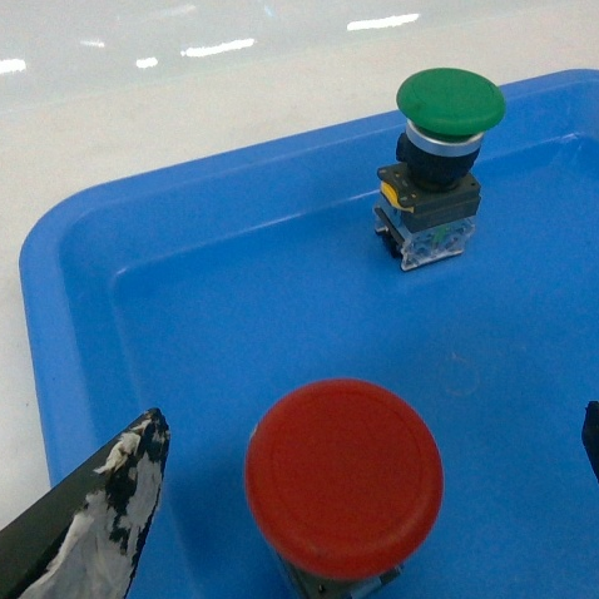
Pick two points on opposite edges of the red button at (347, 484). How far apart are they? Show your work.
True span ≈ 3.8 cm
Endpoints: (291, 394), (400, 569)
Span in pixels = √((400 − 291)² + (569 − 394)²) = 206 px
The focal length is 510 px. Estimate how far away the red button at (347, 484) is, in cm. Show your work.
Depth = focal length × true span ÷ span in pixels = 510 × 3.8 ÷ 206 = 9.4 cm
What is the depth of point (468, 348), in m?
0.203
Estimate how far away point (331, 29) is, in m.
0.374
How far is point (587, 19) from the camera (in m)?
0.412
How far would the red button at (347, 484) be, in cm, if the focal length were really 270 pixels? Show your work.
Depth = focal length × true span ÷ span in pixels = 270 × 3.8 ÷ 206 = 5.0 cm
